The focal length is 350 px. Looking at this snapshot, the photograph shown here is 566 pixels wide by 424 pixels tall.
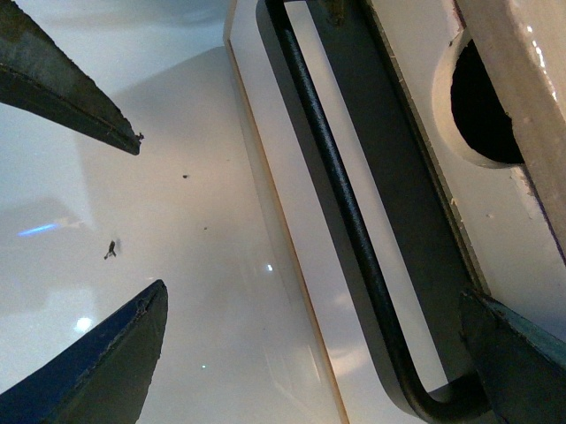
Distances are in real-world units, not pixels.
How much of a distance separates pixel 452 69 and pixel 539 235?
0.053m

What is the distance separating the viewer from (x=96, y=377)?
0.223ft

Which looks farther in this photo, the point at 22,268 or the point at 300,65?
the point at 22,268

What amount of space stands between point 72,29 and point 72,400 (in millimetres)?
297

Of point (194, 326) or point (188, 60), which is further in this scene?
point (188, 60)

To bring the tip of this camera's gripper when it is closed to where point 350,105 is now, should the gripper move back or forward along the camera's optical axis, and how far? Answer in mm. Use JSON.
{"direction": "forward", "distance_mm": 20}

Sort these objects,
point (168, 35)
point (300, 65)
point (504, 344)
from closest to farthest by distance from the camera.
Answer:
point (504, 344) → point (300, 65) → point (168, 35)

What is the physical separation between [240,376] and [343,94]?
209 millimetres

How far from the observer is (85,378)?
0.213 feet

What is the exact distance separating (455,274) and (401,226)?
0.072 ft

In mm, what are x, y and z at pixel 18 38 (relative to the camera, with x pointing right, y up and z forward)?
(-64, 43, 85)

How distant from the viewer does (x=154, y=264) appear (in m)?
0.248

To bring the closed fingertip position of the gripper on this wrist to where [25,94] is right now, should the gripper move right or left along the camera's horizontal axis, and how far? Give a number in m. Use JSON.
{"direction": "left", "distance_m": 0.074}

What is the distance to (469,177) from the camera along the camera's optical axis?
0.341 feet

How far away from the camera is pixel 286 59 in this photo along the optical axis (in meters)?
0.114

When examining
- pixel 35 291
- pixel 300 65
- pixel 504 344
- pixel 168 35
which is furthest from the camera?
pixel 168 35

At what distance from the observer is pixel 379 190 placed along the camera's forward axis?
0.385ft

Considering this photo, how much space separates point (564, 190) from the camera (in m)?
0.081

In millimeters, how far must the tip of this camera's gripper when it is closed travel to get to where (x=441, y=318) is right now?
45

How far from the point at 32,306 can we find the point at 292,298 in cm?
17.4

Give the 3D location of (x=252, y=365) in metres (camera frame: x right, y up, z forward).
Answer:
(-0.022, -0.108, 0.253)

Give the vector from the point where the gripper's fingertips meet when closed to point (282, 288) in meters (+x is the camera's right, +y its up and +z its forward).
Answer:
(-0.008, -0.033, 0.170)

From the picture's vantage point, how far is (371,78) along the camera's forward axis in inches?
4.67

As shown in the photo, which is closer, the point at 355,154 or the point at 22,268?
the point at 355,154

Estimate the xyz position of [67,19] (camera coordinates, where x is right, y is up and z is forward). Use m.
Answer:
(-0.165, 0.150, 0.267)

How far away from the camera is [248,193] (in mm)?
278

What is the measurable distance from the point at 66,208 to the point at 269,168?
5.75 inches
